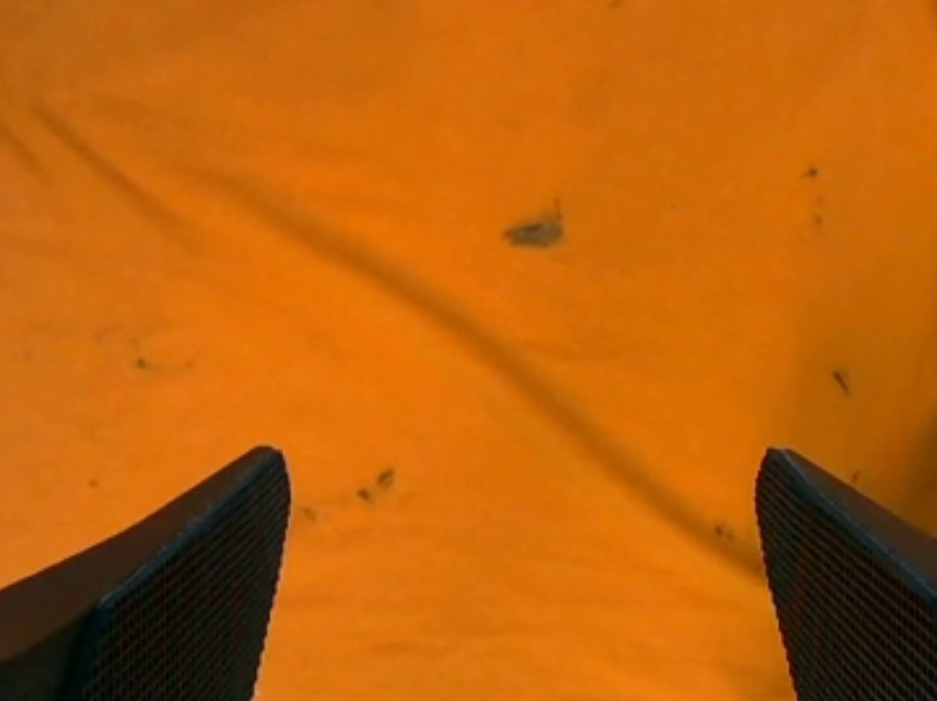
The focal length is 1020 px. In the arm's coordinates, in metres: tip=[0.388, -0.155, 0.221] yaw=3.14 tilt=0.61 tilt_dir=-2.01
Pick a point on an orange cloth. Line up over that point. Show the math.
Orange cloth: at (530, 118)
Going straight down, the gripper lands at: (345, 201)
Error right in the image: about 0.063 m
Error up in the image: about 0.025 m
Image right, in the arm's axes = (cos(yaw), sin(yaw)) = (cos(3.14), sin(3.14)) = (-1.000, 0.002)
Image up, in the arm's axes = (-sin(yaw), cos(yaw)) = (-0.002, -1.000)
Move = error right * image right + error up * image up = 0.063 * (-1.000, 0.002) + 0.025 * (-0.002, -1.000) = (-0.063, -0.025) m
Target = tip + move = (0.388, -0.155) + (-0.063, -0.025) = (0.325, -0.180) m
Distance to move = sqrt((-0.063)^2 + (-0.025)^2) = 0.068 m
Lined up before the move (within 0.02 m)? 0.068 >= 0.02, so no
